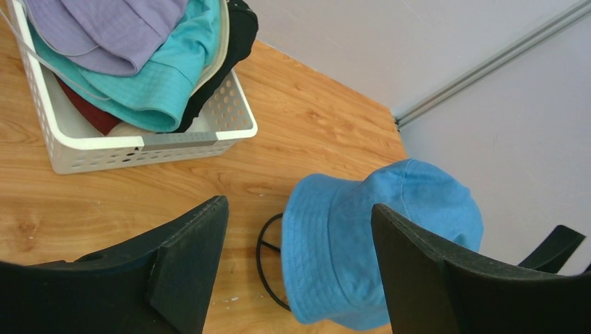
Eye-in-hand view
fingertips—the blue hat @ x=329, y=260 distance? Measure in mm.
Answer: That's about 151 mm.
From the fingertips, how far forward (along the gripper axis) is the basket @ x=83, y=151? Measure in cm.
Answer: Estimated 8.2 cm.
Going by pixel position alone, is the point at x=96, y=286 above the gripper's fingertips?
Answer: No.
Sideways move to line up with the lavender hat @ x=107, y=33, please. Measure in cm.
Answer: Roughly 19.0 cm to the left.
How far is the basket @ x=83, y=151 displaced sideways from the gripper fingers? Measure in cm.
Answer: 17.8 cm to the left.
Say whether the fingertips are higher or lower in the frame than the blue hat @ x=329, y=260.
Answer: In the frame, the fingertips appear higher than the blue hat @ x=329, y=260.
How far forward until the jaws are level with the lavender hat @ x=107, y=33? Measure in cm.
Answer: 20.1 cm forward.
